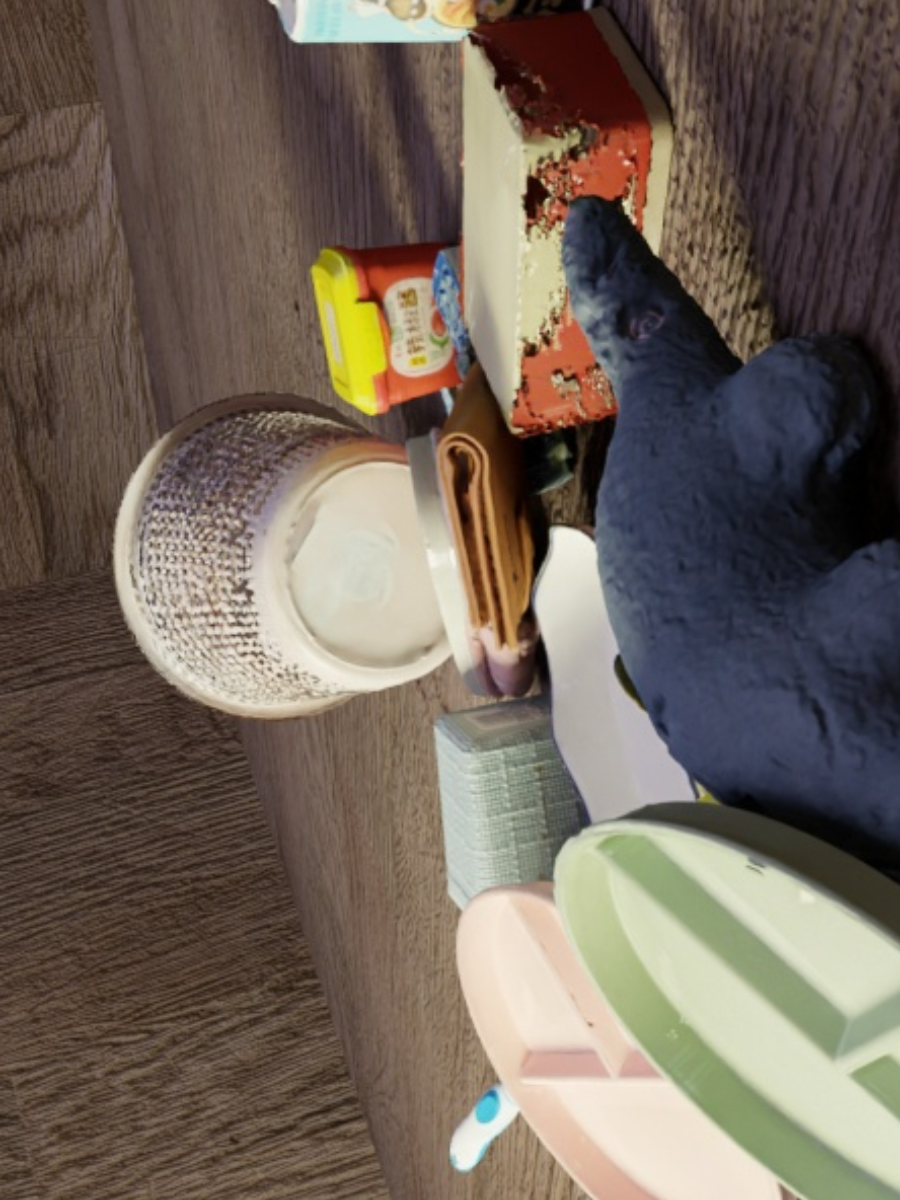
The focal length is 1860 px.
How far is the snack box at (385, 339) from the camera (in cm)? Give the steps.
Opposite edges: (354, 248), (382, 414)
True size parallel to the image plane ≈ 9.6 cm
Size in pixels = √((382 - 354)² + (414 - 248)²) = 168 px
Depth = focal length × true size / size in pixels = 1860 × 9.6 / 168 = 106.3 cm
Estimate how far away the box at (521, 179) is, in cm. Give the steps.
Opposite edges: (566, 11), (566, 427)
True size parallel to the image plane ≈ 17.5 cm
Size in pixels = 427 - 11 = 416 px
Depth = focal length × true size / size in pixels = 1860 × 17.5 / 416 = 78.2 cm
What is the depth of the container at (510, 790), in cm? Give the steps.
Opposite edges: (490, 703), (523, 885)
True size parallel to the image plane ≈ 10.6 cm
Size in pixels = √((523 - 490)² + (885 - 703)²) = 185 px
Depth = focal length × true size / size in pixels = 1860 × 10.6 / 185 = 106.6 cm
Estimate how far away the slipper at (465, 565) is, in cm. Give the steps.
Opposite edges: (438, 428), (501, 700)
True size parallel to the image plane ≈ 15.5 cm
Size in pixels = √((501 - 438)² + (700 - 428)²) = 279 px
Depth = focal length × true size / size in pixels = 1860 × 15.5 / 279 = 103.3 cm
